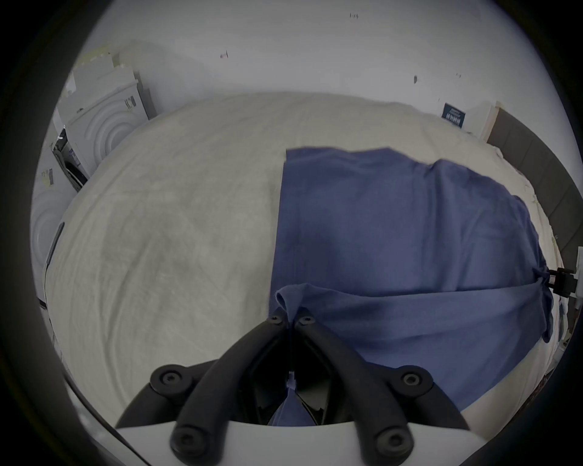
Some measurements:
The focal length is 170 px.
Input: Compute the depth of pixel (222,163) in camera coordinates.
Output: 22.8 centimeters from the camera.
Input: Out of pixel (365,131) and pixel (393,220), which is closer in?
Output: Pixel (393,220), I think.
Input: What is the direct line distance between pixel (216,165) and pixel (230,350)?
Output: Around 24.2 centimeters, point to point.
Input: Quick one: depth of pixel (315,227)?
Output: About 15.4 centimeters from the camera.
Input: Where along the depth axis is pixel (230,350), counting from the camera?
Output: 6.1 centimeters or so.
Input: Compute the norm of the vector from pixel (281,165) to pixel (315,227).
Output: Estimated: 10.9 centimeters.
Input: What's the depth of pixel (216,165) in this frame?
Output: Pixel (216,165) sits about 22.7 centimeters away.
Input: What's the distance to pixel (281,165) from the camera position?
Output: Roughly 21.5 centimeters.
